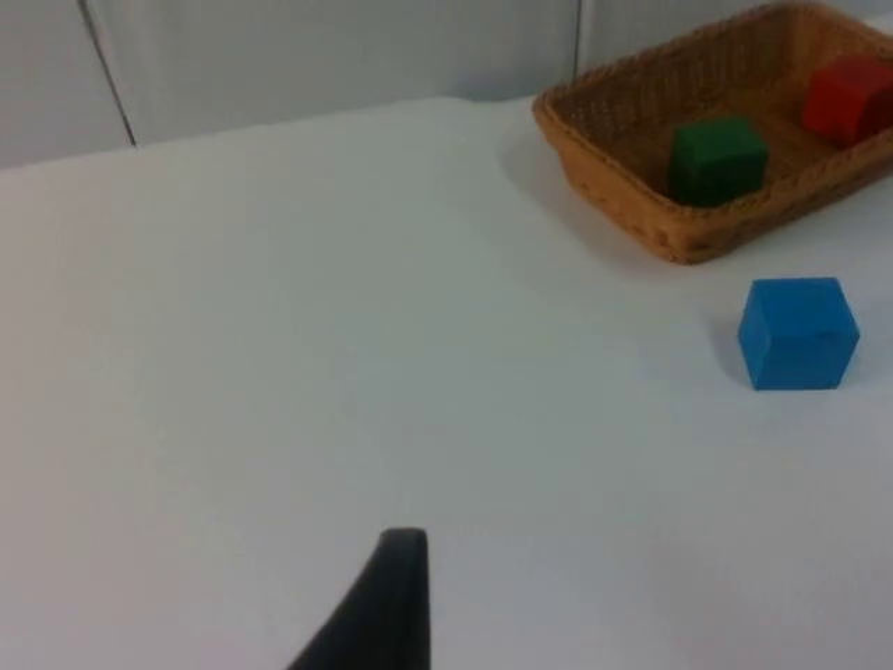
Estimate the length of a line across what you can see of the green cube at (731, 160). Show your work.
True size ≈ 6.8 cm
Endpoints: (669, 169), (767, 155)
Size in pixels = √((767 − 669)² + (169 − 155)²) = 99 px
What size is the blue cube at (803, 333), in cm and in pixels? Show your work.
True size ≈ 6.9 cm
Endpoints: (738, 336), (858, 332)
Size in pixels = √((858 − 738)² + (336 − 332)²) = 120 px
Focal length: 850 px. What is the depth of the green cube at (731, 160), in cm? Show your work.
Depth = focal length × true size / size in pixels = 850 × 6.8 / 99 = 58.4 cm
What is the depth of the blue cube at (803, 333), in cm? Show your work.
Depth = focal length × true size / size in pixels = 850 × 6.9 / 120 = 48.9 cm
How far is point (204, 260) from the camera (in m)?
0.63
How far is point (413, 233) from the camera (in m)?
0.64
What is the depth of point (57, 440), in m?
0.52
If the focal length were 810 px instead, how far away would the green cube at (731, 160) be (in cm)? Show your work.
Depth = focal length × true size / size in pixels = 810 × 6.8 / 99 = 55.6 cm
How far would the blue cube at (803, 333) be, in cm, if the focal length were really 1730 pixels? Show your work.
Depth = focal length × true size / size in pixels = 1730 × 6.9 / 120 = 99.5 cm
